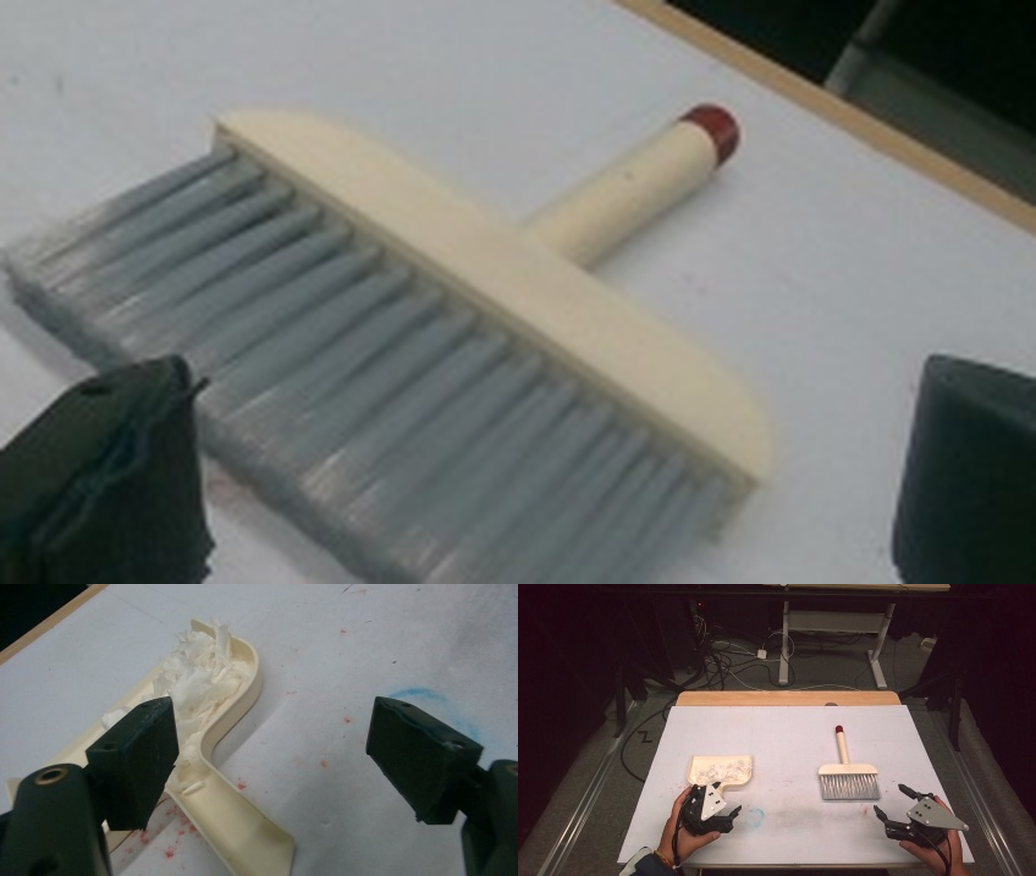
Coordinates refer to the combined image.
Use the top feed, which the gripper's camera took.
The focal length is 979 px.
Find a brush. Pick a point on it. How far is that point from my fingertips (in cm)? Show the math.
Where the fingertips would meet: at (551, 442), depth: about 11.2 cm
Brush: at (423, 406), depth: about 20.5 cm
Ahead = object depth - fingertip depth = 20.5 - 11.2 = 9.3 cm
Right of the fingertips: about -1.9 cm
Down from the fingertips: about -0.2 cm
Total distance = sqrt(ahead^2 + right^2 + down^2) = sqrt(9.3^2 + (-1.9)^2 + (-0.2)^2) = 9.5 cm
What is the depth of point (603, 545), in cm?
19.4
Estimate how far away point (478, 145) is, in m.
0.32
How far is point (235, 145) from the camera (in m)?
0.25
